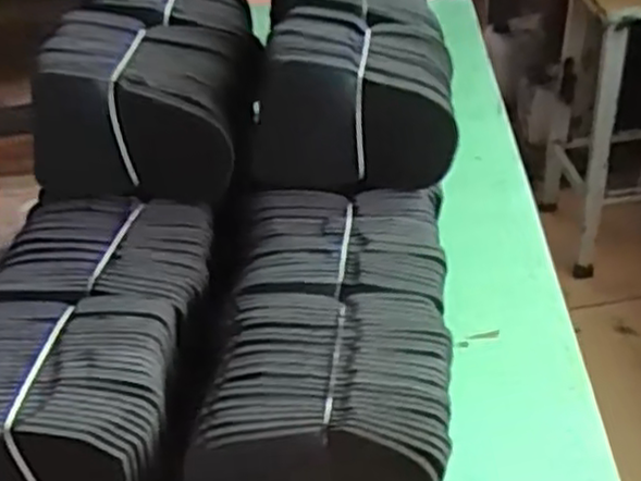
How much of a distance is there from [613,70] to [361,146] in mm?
1052

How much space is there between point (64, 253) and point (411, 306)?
25.4 centimetres

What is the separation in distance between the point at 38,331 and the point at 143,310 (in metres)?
0.064

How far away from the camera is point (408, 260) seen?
551 mm

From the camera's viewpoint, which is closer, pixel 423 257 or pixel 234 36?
pixel 423 257

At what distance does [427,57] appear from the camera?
61.9 centimetres

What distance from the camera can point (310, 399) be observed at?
0.457 m

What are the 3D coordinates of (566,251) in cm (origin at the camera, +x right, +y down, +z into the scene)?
(59.8, 2.7, 188.3)

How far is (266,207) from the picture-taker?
1.971ft

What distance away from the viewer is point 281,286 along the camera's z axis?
1.719 ft

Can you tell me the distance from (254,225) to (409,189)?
121 mm

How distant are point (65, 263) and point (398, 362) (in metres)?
0.253

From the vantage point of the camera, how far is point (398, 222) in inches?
22.98

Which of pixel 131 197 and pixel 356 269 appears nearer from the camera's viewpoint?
pixel 356 269

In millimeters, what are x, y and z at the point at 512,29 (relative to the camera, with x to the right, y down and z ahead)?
(559, -614, 2285)

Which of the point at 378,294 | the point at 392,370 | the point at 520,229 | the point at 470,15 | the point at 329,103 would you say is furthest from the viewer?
the point at 470,15

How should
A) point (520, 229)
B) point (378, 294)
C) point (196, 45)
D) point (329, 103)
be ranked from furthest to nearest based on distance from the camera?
point (520, 229) → point (196, 45) → point (329, 103) → point (378, 294)

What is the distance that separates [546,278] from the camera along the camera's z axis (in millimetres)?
772

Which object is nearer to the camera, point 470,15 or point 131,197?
point 131,197

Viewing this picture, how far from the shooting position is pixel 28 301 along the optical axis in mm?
538

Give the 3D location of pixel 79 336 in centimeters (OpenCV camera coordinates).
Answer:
(-14.9, 6.0, 50.5)

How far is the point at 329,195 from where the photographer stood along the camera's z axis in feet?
1.967

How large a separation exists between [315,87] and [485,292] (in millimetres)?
297
